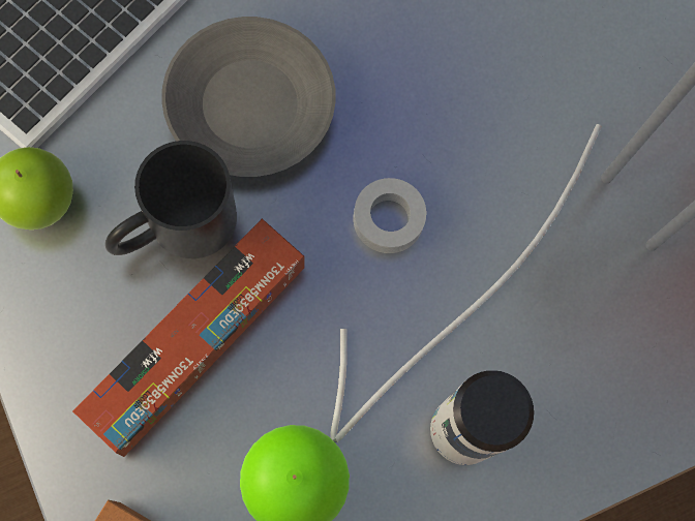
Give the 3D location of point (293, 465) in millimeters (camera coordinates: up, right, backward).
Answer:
(-142, -37, -723)

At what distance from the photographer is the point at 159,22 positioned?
0.873m

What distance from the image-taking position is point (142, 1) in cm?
86.9

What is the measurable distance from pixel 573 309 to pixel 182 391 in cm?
31.4

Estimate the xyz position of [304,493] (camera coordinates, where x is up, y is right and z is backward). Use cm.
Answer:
(-16.0, -2.9, -71.9)

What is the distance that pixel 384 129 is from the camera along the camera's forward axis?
0.867 meters

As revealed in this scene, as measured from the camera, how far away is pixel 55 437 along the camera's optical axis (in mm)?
792

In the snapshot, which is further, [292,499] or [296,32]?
[296,32]

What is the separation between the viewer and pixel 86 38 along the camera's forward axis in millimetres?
858

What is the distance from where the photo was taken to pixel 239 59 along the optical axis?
873 mm

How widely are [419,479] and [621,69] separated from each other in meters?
0.387

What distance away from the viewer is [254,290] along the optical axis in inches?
31.09

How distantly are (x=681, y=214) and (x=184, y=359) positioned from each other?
15.07 inches

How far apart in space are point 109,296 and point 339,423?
0.206 m

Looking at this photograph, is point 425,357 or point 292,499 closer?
point 292,499

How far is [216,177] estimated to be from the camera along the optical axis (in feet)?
2.699

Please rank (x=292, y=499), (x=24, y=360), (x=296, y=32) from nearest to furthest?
(x=292, y=499) < (x=24, y=360) < (x=296, y=32)
